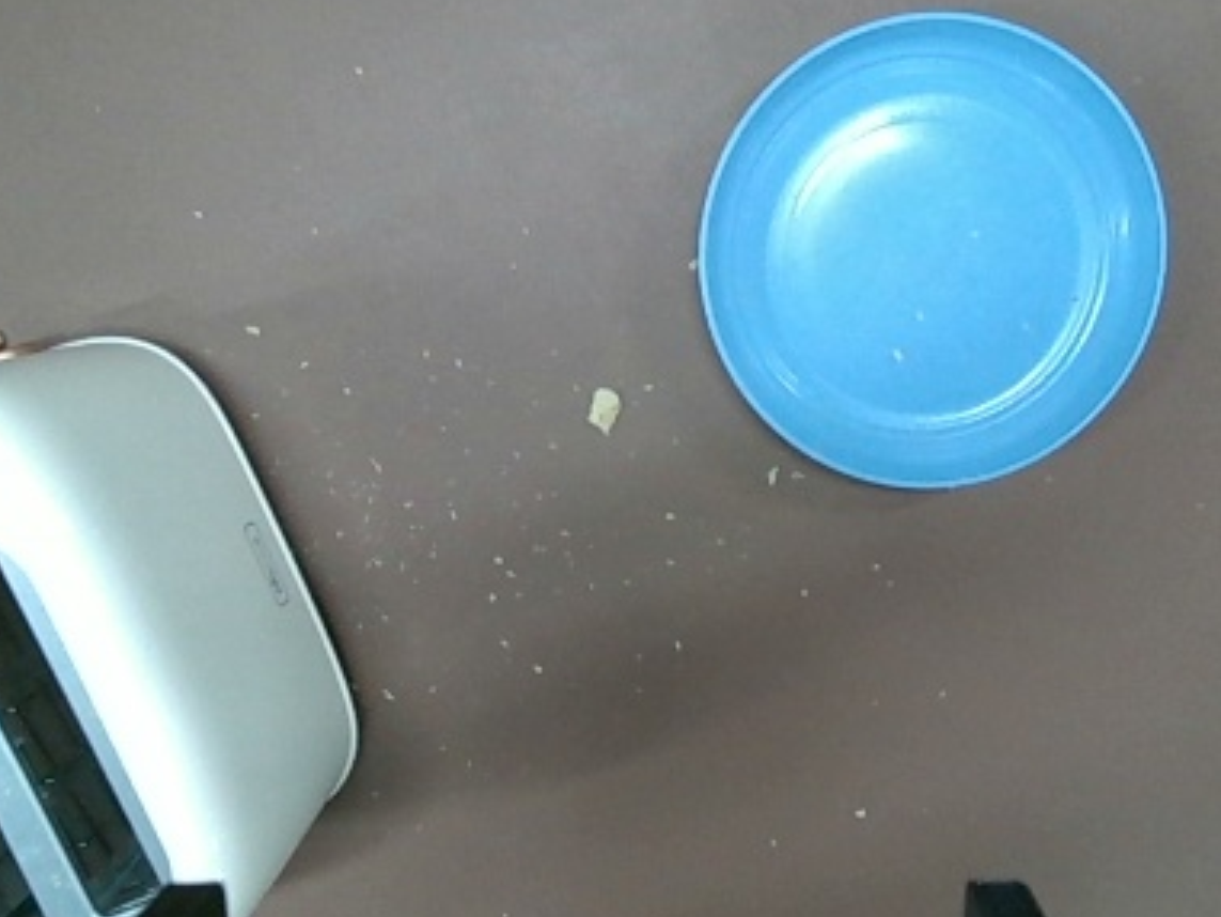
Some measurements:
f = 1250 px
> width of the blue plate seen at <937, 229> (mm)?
Best guess: 199 mm.
